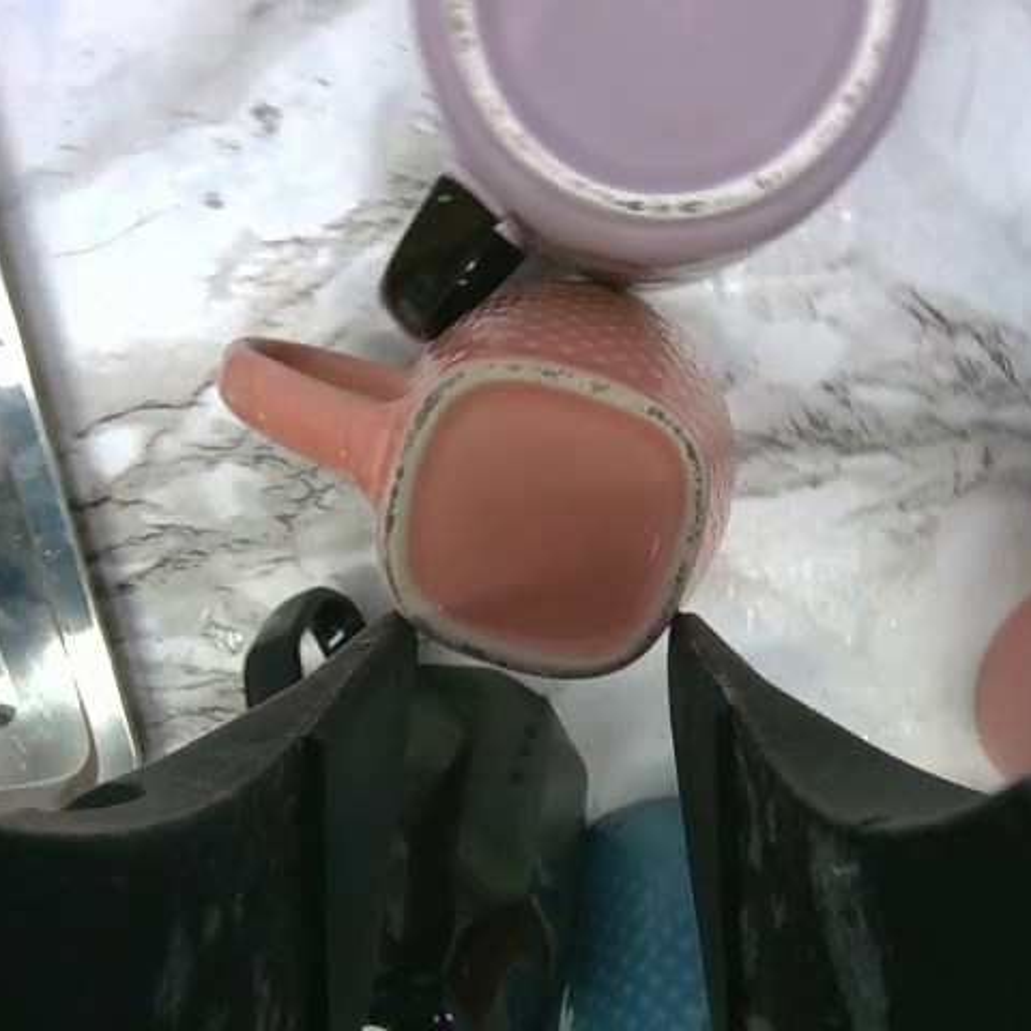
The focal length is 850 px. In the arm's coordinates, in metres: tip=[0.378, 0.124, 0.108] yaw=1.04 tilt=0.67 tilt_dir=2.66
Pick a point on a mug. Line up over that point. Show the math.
Mug: pixel (544, 467)
Going straight down, the gripper lands at: (549, 631)
Offset right in the picture ≈ 0.001 m
Offset up in the picture ≈ 0.031 m
Picture right, in the arm's axes = (cos(yaw), sin(yaw)) = (cos(1.04), sin(1.04)) = (0.506, 0.862)
Picture up, in the arm's axes = (-sin(yaw), cos(yaw)) = (-0.862, 0.506)
Move = offset right × picture right + offset up × picture up = 0.001 × (0.506, 0.862) + 0.031 × (-0.862, 0.506) = (-0.026, 0.017) m
Goal = tip + move = (0.378, 0.124) + (-0.026, 0.017) = (0.352, 0.141) m
Distance to move = √((-0.026)² + 0.017²) = 0.031 m
Already lined up (within 0.02 m)? 0.031 ≥ 0.02, so no
